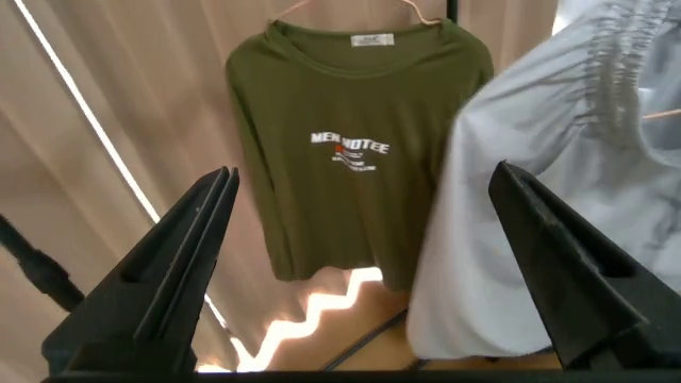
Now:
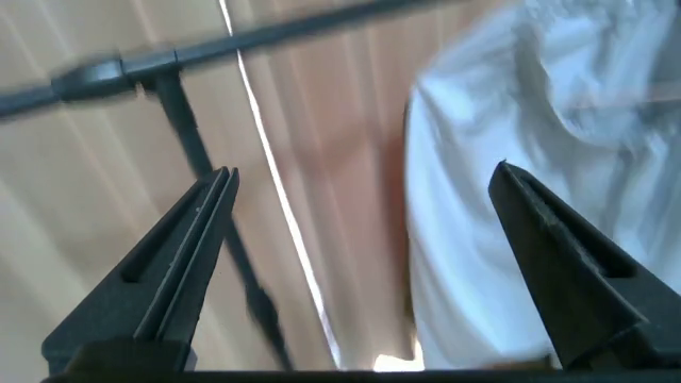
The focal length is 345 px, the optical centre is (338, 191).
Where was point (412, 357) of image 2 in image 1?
[303, 320]
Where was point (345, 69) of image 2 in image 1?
[172, 33]
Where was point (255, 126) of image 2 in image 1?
[74, 94]
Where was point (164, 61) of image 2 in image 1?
out of view
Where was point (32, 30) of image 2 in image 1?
out of view
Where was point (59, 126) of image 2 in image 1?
out of view
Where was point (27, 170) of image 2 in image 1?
out of view
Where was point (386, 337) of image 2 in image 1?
[275, 300]
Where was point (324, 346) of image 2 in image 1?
[207, 314]
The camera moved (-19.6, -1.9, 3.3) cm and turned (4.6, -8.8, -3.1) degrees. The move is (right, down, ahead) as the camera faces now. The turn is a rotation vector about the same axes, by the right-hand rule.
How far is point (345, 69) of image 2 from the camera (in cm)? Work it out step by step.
Match in image 1: (172, 33)
Lens distortion: small
Corrected for the turn = (172, 33) rotated by (-4.6, 8.8, 3.1) degrees = (244, 67)
Disparity in x = 244 - 345 = -101 px
Pixels from centre = 244 - 338 = -94 px
Depth = (focal length × move right - pixels from centre × move ahead) / disparity = (345 × (-19.6) - (-94) × 3.3) / (-101) = (-6762 - (-310.2)) / (-101) = -6451.8 / (-101) = 63.9 cm
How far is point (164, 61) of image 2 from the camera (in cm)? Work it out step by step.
Match in image 1: out of view, so can't triangulate
Depth by eye ≈ 26.6 cm
